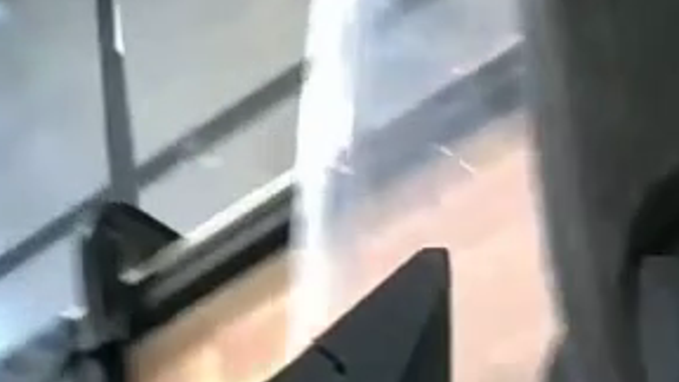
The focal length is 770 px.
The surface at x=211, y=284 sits 39.1 centimeters from the camera.
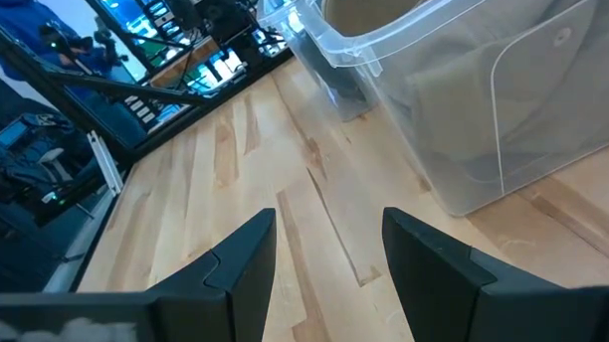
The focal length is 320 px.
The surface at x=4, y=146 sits 75.7 centimeters from the camera.
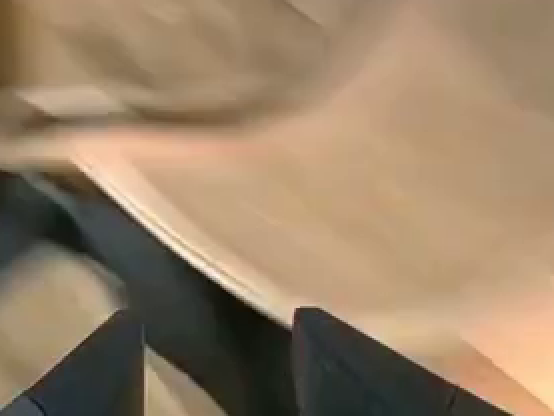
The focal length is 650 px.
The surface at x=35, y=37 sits 30.0 centimeters from the camera.
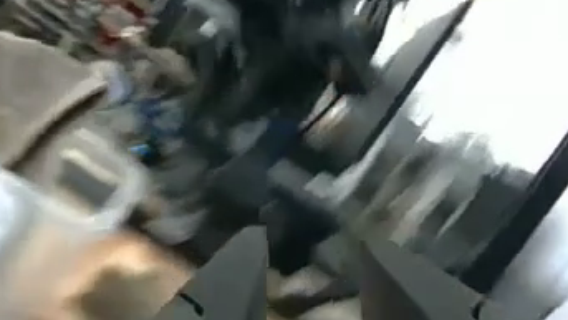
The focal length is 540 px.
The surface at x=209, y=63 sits 40.4 centimeters from the camera.
